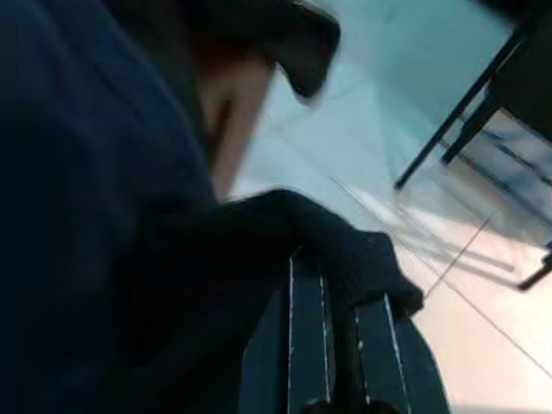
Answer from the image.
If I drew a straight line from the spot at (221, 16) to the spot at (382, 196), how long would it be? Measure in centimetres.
That's roughly 98.2 centimetres.
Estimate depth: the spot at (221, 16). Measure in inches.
The spot at (221, 16) sits about 9.4 inches away.
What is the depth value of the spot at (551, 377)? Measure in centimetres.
I'd say 99.7 centimetres.
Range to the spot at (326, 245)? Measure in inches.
About 3.7 inches from the camera.
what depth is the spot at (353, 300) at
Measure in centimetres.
Depth: 8.2 centimetres.
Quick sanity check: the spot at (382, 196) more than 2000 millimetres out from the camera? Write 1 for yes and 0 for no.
0
